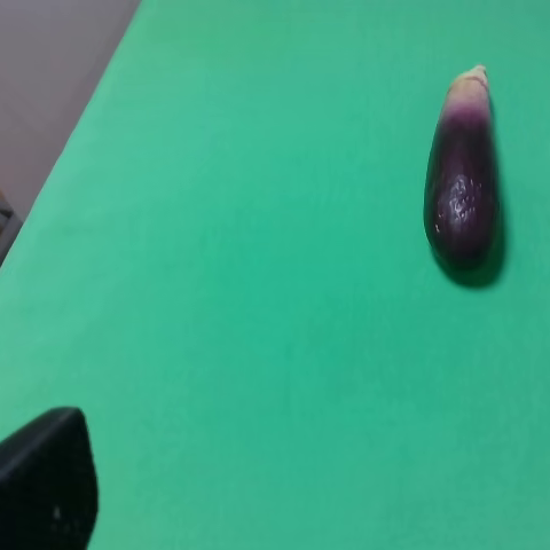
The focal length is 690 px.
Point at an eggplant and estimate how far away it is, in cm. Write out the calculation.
Pixel: (462, 199)
Endpoints: (427, 168), (496, 168)
Apparent size = 496 - 427 = 69 px
Actual size ≈ 4.0 cm
Depth = focal length * actual size / apparent size = 690 * 4.0 / 69 = 40.0 cm
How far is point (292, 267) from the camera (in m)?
0.413
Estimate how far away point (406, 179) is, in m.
0.446
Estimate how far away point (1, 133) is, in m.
1.008
